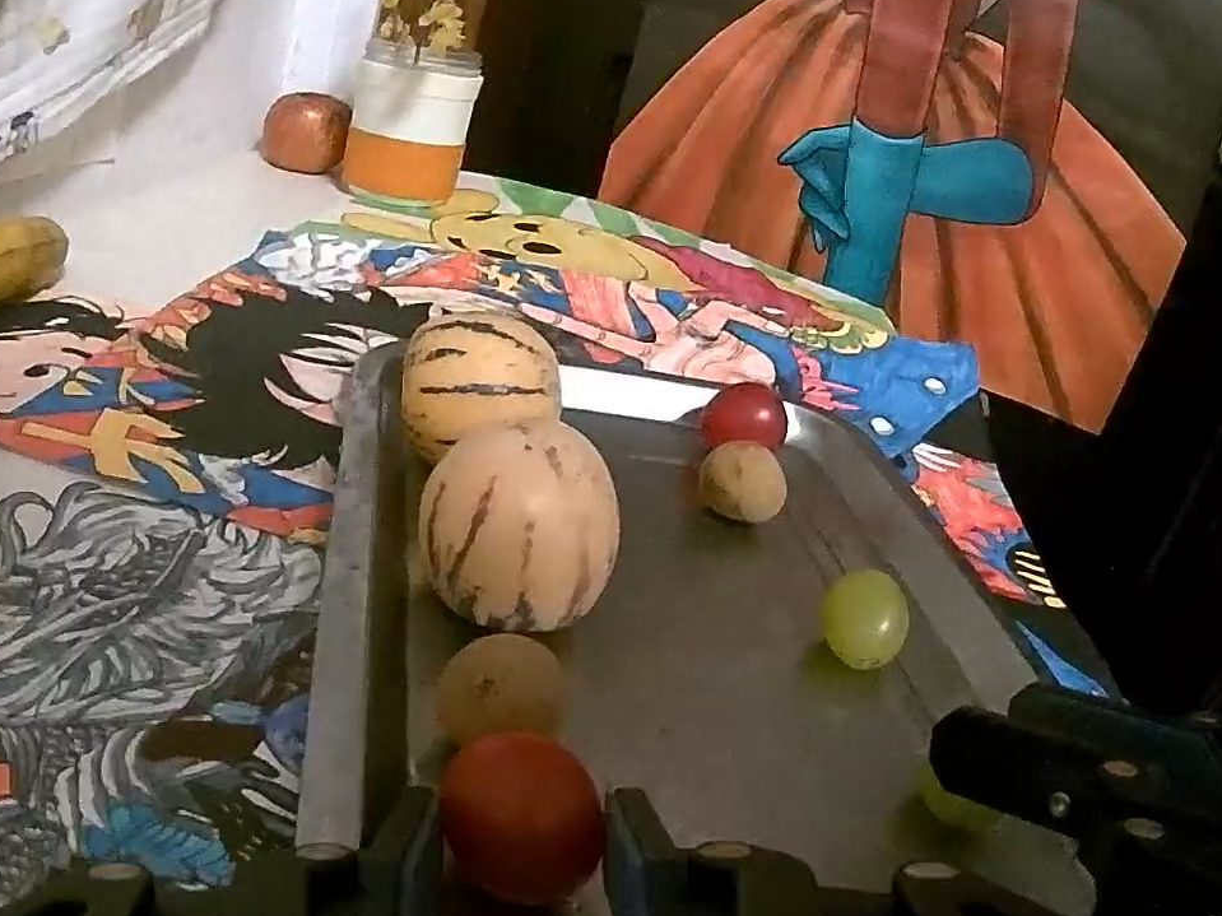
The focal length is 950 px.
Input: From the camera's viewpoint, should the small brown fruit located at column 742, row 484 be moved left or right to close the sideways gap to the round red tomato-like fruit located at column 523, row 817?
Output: left
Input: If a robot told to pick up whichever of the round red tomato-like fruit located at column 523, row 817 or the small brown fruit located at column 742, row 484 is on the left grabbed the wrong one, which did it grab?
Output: the small brown fruit
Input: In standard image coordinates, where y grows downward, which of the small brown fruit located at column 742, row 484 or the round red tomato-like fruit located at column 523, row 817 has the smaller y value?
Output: the small brown fruit
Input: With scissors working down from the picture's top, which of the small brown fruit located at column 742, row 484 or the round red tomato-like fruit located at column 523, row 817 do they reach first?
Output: the small brown fruit
